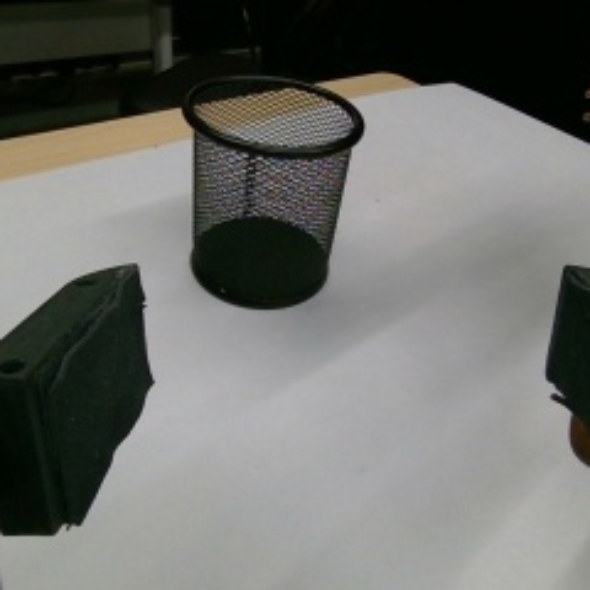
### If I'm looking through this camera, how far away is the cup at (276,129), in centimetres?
approximately 30.3 cm

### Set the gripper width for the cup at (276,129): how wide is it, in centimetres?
approximately 7.6 cm

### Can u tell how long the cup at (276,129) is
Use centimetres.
approximately 12.9 cm

